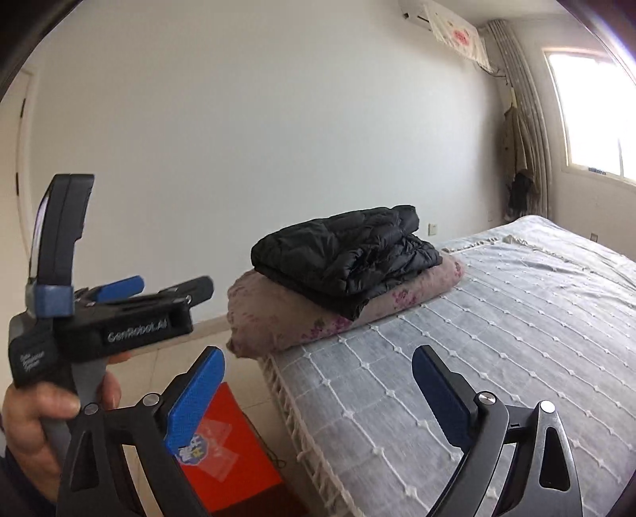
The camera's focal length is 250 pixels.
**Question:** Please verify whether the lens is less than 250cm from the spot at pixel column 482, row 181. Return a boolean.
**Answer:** True

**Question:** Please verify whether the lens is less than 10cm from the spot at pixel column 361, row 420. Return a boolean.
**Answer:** False

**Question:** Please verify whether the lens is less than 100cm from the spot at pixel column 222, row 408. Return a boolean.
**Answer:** True

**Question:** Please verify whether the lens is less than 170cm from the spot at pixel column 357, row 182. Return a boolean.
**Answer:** True

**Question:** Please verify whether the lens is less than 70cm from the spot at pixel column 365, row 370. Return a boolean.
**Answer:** True

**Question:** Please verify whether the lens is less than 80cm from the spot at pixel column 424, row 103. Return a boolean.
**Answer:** False

